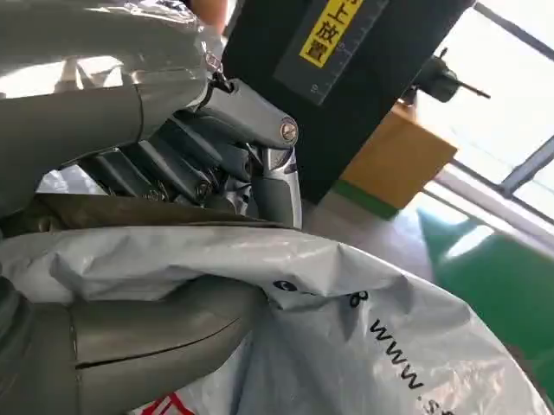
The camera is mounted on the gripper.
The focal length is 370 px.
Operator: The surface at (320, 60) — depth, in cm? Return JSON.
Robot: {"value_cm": 29.8}
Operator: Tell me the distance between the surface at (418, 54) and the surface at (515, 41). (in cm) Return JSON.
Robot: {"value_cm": 210.4}
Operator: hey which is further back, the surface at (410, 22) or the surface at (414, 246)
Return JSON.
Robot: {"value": "surface at (414, 246)"}
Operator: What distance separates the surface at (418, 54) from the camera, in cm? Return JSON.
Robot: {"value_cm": 28.1}
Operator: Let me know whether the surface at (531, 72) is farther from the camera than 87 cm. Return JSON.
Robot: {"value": true}
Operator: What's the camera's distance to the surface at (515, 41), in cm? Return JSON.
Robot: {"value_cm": 190.8}
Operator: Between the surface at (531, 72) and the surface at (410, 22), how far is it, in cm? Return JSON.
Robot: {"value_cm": 216.9}
